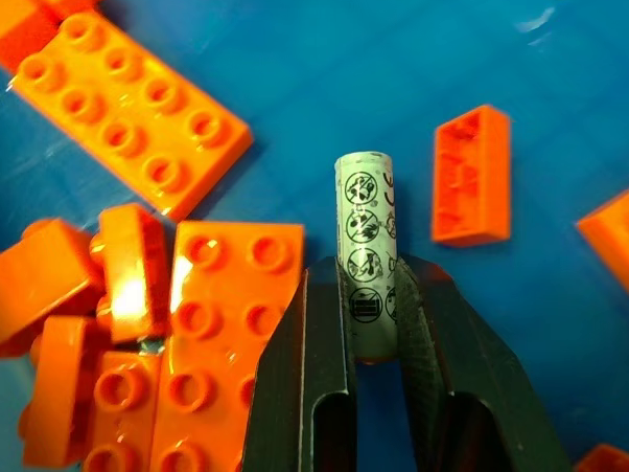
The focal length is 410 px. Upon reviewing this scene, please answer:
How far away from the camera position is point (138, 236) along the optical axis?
9.8cm

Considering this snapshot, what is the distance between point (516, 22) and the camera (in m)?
0.134

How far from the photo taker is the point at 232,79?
0.127 metres

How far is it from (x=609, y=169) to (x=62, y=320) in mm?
150

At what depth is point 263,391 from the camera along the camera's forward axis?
2.40 inches

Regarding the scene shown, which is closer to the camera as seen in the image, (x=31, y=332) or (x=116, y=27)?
(x=31, y=332)

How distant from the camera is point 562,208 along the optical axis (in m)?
0.116

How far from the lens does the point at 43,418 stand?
86mm

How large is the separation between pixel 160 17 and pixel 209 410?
0.393ft

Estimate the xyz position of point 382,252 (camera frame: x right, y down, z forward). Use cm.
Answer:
(1.6, 0.4, 9.6)

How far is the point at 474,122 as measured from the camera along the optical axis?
0.113m

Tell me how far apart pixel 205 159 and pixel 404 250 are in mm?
59

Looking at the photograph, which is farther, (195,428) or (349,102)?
(349,102)

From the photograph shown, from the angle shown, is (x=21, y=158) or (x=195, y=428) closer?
(x=195, y=428)

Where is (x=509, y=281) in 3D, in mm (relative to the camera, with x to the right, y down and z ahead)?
(52, 12, 110)

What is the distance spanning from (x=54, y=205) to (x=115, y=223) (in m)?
0.030

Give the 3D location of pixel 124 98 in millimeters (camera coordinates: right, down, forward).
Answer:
(-52, -38, 112)

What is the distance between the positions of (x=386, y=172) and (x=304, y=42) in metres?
0.058

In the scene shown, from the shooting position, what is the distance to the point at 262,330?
0.095 metres

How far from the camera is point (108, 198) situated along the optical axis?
0.378 ft

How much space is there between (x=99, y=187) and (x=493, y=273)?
4.40 inches
